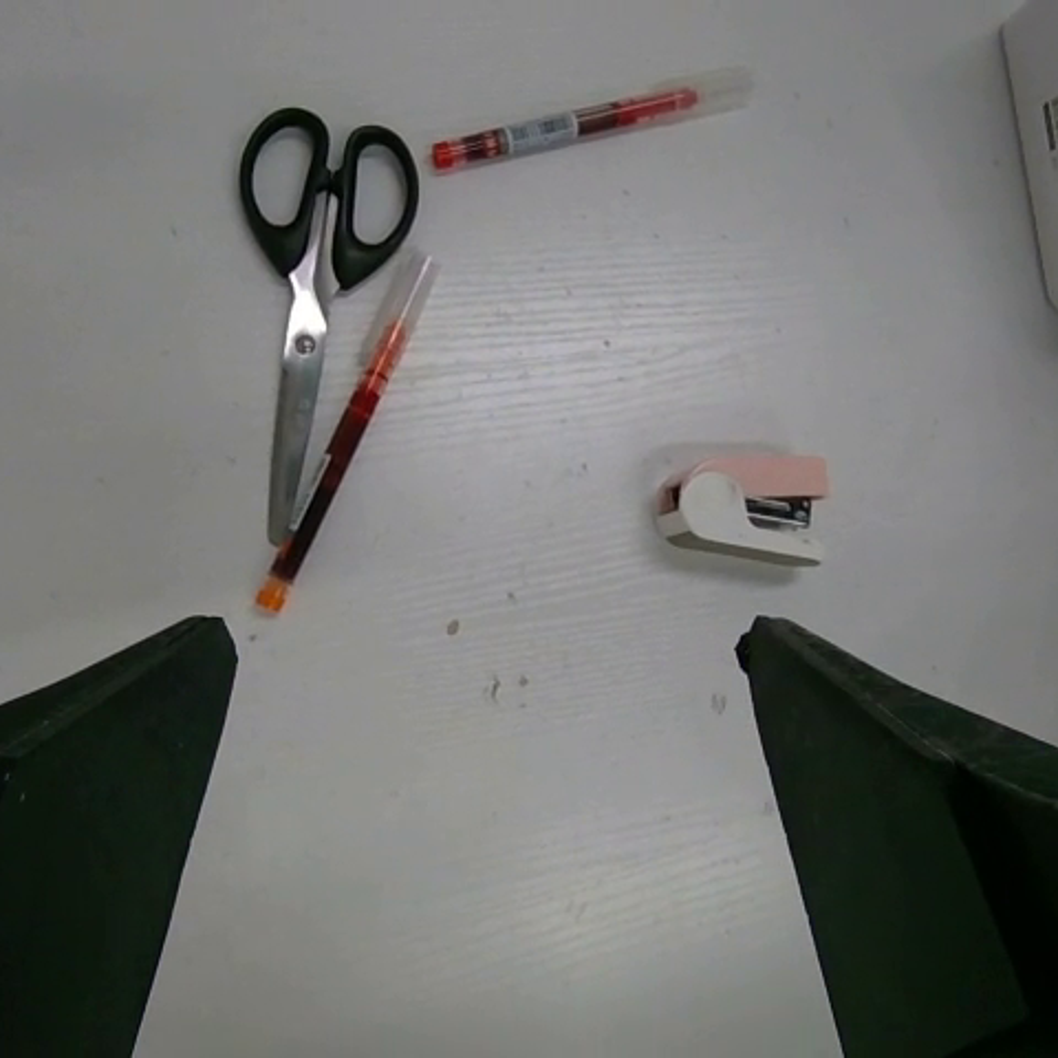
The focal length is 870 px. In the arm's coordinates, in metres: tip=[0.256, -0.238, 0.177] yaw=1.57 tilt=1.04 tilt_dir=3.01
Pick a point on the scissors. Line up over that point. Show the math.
Scissors: at (292, 247)
Spot straight below the gripper: (404, 646)
Offset right in the picture: about -0.043 m
Offset up in the picture: about 0.141 m
Picture right, in the arm's axes = (cos(yaw), sin(yaw)) = (cos(1.57), sin(1.57)) = (0.001, 1.000)
Picture up, in the arm's axes = (-sin(yaw), cos(yaw)) = (-1.000, 0.001)
Move = offset right * picture right + offset up * picture up = -0.043 * (0.001, 1.000) + 0.141 * (-1.000, 0.001) = (-0.141, -0.043) m
New position = tip + move = (0.256, -0.238) + (-0.141, -0.043) = (0.115, -0.281) m
Distance to move = sqrt((-0.141)^2 + (-0.043)^2) = 0.147 m
Lined up to begin with (within 0.02 m)? 0.147 >= 0.02, so no
